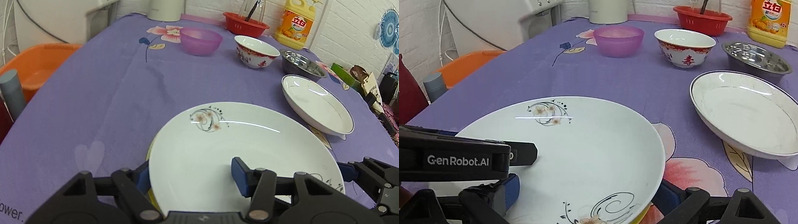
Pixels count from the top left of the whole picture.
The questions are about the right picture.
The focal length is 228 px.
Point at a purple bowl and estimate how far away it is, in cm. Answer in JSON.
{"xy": [619, 40], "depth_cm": 38.5}
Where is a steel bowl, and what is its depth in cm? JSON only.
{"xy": [757, 60], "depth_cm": 32.6}
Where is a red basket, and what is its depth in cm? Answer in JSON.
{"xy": [702, 19], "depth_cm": 50.1}
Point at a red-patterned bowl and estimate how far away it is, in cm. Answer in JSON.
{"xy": [684, 47], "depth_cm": 31.7}
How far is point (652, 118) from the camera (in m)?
0.258
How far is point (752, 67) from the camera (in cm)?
26.7
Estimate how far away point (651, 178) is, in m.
0.123
